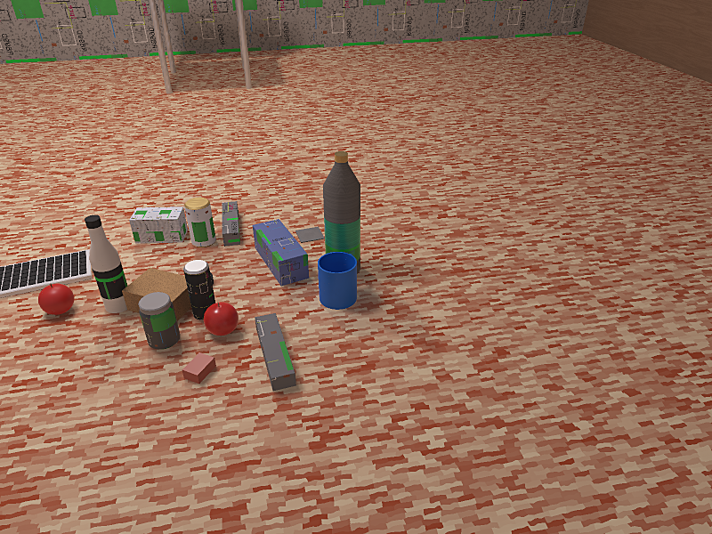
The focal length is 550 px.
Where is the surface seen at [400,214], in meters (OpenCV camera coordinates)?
(0.134, -0.155, 1.643)

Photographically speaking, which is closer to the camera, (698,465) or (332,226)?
(698,465)

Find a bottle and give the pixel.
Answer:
(106, 267)

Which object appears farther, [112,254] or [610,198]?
[610,198]

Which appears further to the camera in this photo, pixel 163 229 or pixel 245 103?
pixel 245 103

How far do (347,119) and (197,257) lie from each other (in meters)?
1.14

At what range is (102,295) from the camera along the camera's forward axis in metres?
1.24

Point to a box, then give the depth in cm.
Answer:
(280, 252), 133.7 cm

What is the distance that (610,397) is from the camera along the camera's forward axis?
104.7 centimetres

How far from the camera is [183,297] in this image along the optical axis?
123.9cm

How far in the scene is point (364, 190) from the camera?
178.2 cm

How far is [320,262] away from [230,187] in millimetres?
675

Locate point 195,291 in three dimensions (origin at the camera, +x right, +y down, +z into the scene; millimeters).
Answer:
(-346, 53, 1186)

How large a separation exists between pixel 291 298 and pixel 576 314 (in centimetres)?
65.7

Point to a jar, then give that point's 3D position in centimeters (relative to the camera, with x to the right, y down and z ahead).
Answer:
(158, 320), at (-39.8, 10.9, 111.1)

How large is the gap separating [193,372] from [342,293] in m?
0.36

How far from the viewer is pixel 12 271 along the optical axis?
1.37m

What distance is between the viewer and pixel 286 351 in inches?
43.42

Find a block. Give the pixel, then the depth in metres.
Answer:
[198, 368], 1.079 metres

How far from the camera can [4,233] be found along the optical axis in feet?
5.10

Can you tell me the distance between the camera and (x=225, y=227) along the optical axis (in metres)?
1.50
